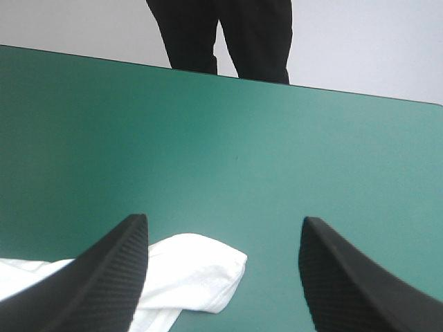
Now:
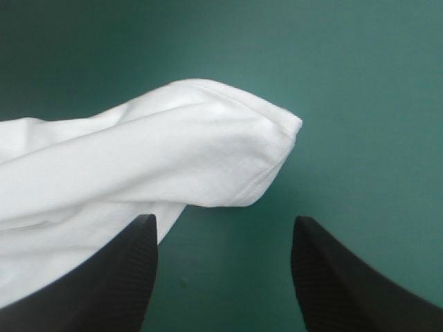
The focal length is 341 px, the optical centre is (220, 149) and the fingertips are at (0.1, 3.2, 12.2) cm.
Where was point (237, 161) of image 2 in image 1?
[212, 280]
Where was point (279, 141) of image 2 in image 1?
[235, 267]
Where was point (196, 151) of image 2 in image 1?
[189, 274]
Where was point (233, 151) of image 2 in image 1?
[209, 274]
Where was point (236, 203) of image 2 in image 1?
[211, 308]
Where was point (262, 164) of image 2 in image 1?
[226, 282]
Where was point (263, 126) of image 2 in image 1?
[225, 259]
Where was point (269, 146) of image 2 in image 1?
[230, 270]
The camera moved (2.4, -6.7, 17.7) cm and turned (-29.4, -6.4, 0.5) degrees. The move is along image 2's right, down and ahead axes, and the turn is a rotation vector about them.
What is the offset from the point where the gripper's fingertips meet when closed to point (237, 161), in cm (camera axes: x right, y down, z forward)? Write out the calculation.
Same point in image 1: (212, 280)
Lens distortion: small
With the camera's turn undone = (212, 280) rotated by (29.4, 6.4, -0.5) degrees = (251, 99)
Disparity in y = 99 - 161 = -62 px
Pixels from centre = 99 - 149 = -50 px
Depth = (focal length * move down - pixels from centre * move ahead) / disparity = (341 * (-6.7) - (-50) * 17.7) / (-62) = (-2284.7 - (-885)) / (-62) = -1399.7 / (-62) = 22.6 cm
Right of the camera = (x - centre x) * depth / focal length = (237 - 220) * 22.6 / 341 = 1.1 cm
Down from the camera = (y - centre y) * depth / focal length = (161 - 149) * 22.6 / 341 = 0.8 cm
From the fingertips = (right, down, depth) - fingertips = (1.1, 0.8, 22.6) - (0.1, 3.2, 12.2) = (1.0, -2.4, 10.4) cm
Is that point where the fingertips would close? no
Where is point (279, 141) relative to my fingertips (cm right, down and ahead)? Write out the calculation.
Same point in image 1: (235, 267)
Lens distortion: small
With the camera's turn undone = (235, 267) rotated by (29.4, 6.4, -0.5) degrees = (273, 87)
Disparity in y = 87 - 141 = -54 px
Pixels from centre = 87 - 149 = -62 px
Depth = (focal length * move down - pixels from centre * move ahead) / disparity = (341 * (-6.7) - (-62) * 17.7) / (-54) = (-2284.7 - (-1097.4)) / (-54) = -1187.3 / (-54) = 22.0 cm
Right of the camera = (x - centre x) * depth / focal length = (279 - 220) * 22.0 / 341 = 3.8 cm
Down from the camera = (y - centre y) * depth / focal length = (141 - 149) * 22.0 / 341 = -0.5 cm
From the fingertips = (right, down, depth) - fingertips = (3.8, -0.5, 22.0) - (0.1, 3.2, 12.2) = (3.7, -3.7, 9.8) cm
Is that point where the fingertips would close? no
